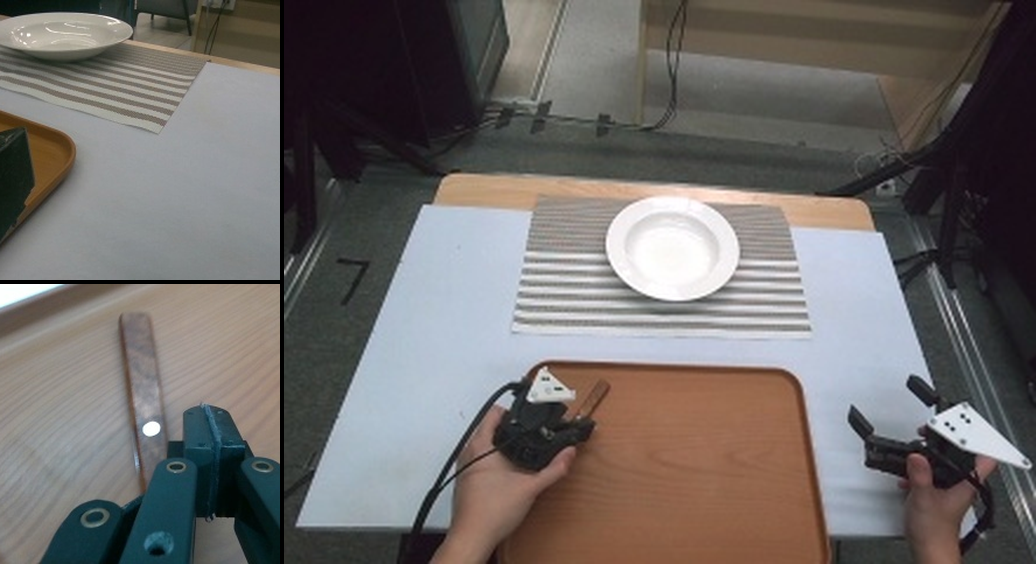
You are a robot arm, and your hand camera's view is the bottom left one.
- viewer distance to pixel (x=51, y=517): 103 millimetres.
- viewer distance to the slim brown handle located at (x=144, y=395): 119 millimetres.
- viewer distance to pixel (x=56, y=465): 109 millimetres.
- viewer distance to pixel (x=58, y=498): 105 millimetres.
